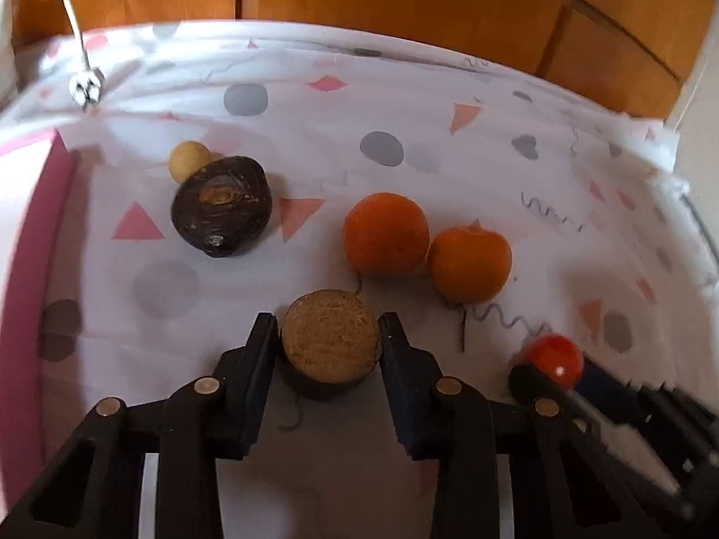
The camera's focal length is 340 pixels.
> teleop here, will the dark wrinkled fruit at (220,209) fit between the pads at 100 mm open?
Yes
